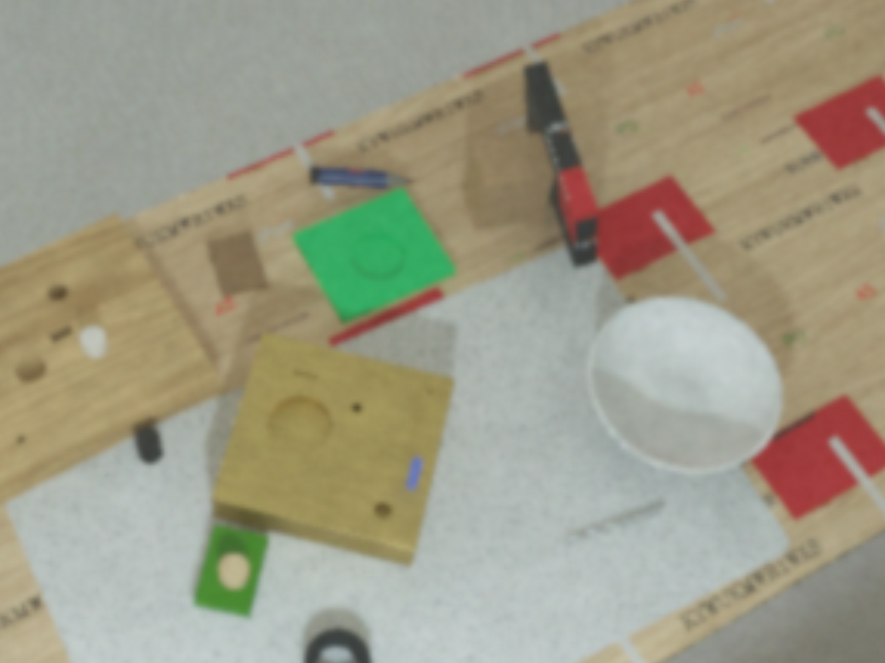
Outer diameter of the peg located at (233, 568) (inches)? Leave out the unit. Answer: 0.9
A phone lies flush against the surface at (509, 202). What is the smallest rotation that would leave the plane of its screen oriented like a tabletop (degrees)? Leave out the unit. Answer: 90
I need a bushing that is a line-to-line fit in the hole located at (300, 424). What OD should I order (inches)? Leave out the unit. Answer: 2.0
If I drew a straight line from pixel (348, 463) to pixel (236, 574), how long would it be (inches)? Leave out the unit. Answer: 4.9
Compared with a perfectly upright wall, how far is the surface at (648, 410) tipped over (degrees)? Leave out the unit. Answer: 89
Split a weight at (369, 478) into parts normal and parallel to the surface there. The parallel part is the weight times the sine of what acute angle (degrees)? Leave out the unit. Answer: 0
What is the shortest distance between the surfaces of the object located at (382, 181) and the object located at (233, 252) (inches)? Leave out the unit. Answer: 3.0
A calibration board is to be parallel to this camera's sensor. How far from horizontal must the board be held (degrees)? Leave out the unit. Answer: 29
